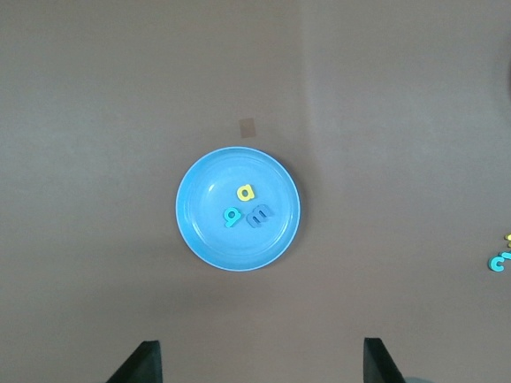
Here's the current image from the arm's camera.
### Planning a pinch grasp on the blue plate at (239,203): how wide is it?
19.8 centimetres

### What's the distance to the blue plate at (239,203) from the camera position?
56.0 centimetres

